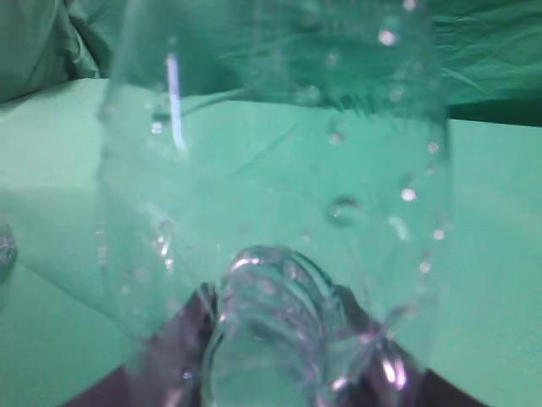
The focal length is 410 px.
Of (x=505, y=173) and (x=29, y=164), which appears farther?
(x=29, y=164)

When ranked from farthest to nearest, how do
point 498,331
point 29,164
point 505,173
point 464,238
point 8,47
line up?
point 8,47 > point 29,164 > point 505,173 > point 464,238 > point 498,331

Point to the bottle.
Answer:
(279, 195)

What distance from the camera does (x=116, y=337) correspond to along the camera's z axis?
0.25 m

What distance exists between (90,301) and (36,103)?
58.2 cm

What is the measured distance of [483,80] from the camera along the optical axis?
41.0cm

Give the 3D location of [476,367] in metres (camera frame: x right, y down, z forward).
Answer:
(0.094, 0.082, 0.193)

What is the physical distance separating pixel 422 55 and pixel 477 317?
0.31 meters

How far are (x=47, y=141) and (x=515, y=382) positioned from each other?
581 mm

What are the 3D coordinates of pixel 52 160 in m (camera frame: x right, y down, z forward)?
(-0.265, -0.033, 0.504)

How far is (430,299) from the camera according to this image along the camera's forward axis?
235 millimetres

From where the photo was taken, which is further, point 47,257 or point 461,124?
point 461,124

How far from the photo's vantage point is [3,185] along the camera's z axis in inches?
18.41

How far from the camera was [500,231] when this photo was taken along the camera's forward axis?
268 mm

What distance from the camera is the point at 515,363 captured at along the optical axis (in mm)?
190

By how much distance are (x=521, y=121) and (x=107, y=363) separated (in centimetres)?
40.4

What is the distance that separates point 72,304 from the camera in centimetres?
28.2

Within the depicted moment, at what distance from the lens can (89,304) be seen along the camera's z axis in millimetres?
279
